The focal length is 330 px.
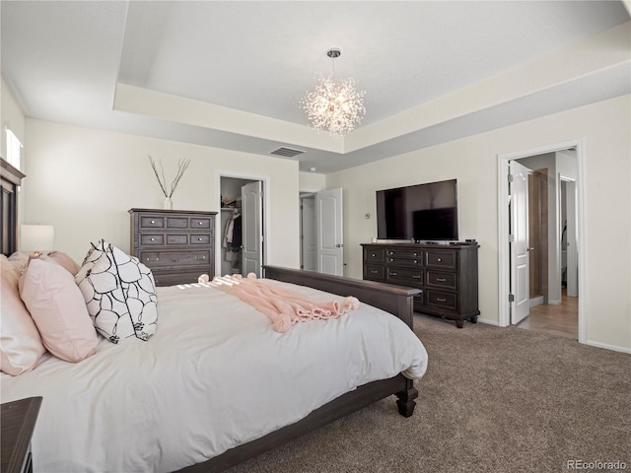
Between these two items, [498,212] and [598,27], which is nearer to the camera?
[598,27]

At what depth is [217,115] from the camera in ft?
13.0

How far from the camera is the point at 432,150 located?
473 cm

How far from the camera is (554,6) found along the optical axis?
2322 mm

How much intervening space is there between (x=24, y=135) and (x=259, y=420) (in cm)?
390

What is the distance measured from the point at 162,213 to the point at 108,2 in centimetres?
231

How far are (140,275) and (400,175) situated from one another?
4284 millimetres

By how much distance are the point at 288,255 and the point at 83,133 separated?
3.14 meters

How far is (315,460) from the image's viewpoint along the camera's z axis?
1.65 m

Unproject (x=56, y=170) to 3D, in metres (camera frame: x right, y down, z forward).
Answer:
(-2.87, -0.73, 3.65)

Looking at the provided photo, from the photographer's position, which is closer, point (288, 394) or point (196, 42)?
point (288, 394)

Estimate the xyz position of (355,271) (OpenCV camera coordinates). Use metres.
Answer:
(0.73, 0.64, 6.04)

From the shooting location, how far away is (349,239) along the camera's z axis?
6.23m

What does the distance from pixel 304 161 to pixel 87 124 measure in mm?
2990

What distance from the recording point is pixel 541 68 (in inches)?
116

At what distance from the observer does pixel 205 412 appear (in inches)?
51.6

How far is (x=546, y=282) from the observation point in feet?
17.3

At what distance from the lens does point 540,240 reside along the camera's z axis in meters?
5.32

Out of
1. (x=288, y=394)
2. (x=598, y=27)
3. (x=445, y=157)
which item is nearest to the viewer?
(x=288, y=394)

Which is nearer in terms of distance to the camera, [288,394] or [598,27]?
[288,394]

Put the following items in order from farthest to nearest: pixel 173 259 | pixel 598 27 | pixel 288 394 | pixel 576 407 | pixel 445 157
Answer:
pixel 445 157 > pixel 173 259 > pixel 598 27 > pixel 576 407 > pixel 288 394

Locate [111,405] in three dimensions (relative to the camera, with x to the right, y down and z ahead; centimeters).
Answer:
(-71, 59, 116)

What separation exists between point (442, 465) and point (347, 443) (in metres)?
0.47
